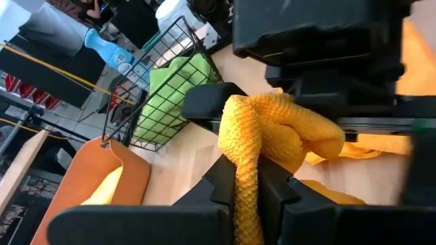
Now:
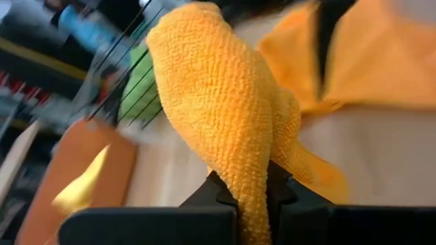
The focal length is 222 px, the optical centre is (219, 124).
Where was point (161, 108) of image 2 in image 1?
[176, 131]
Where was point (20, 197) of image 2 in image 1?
[22, 203]
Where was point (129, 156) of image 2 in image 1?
[142, 178]
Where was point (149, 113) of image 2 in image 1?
[164, 136]
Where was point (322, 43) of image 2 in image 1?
moved
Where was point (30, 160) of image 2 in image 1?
[35, 164]
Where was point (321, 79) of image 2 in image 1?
moved
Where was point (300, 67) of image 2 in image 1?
hidden
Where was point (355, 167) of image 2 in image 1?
hidden
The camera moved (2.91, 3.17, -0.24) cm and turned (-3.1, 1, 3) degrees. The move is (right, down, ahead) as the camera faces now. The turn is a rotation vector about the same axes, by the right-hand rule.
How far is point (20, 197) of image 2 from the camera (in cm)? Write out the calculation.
Same point in image 1: (22, 203)
Lens distortion: small
Corrected for the turn = (22, 203) rotated by (3.1, -1, -3) degrees = (23, 201)
Parallax in y = 201 - 197 = 4 px, too small to triangulate
Depth ≈ 196.8 cm
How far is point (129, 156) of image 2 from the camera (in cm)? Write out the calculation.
Same point in image 1: (142, 178)
Lens distortion: small
Corrected for the turn = (142, 178) rotated by (3.1, -1, -3) degrees = (141, 170)
Parallax in y = 170 - 156 = 14 px
Pixels from centre = 170 - 124 = 46 px
Depth = (focal length · move down - pixels from centre · move ahead) / parallax = (222 · 3.17 - 46 · (-0.24)) / 14 = (703.74 - (-11.04)) / 14 = 714.78 / 14 = 51.1 cm
